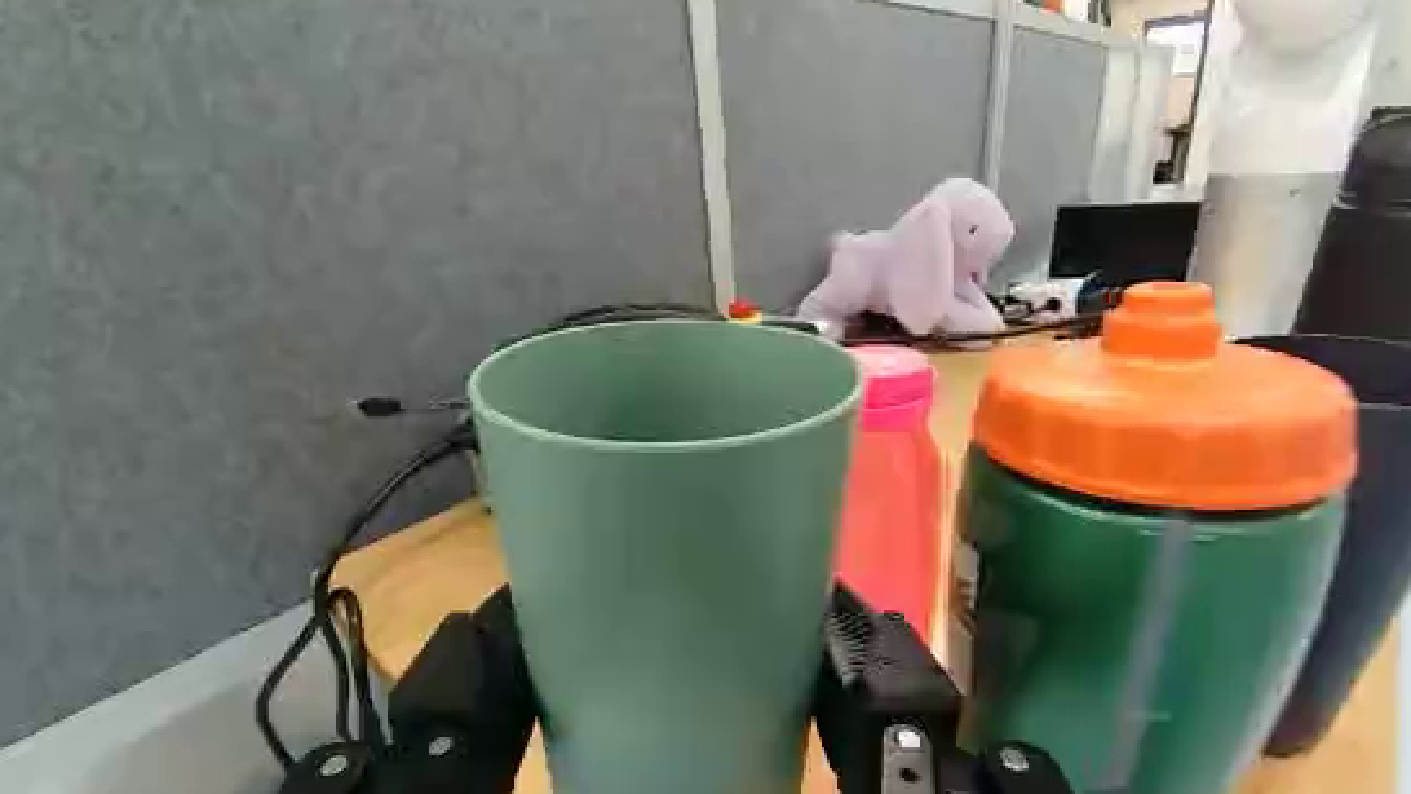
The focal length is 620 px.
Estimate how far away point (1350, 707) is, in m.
0.27
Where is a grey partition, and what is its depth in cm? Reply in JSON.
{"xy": [244, 215], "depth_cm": 43.3}
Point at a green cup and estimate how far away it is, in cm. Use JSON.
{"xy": [668, 578], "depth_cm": 10.5}
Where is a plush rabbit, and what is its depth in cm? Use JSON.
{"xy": [916, 262], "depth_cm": 75.6}
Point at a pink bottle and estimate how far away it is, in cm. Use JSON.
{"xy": [890, 484], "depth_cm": 27.2}
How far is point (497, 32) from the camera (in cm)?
52.4
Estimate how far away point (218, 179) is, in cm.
41.9
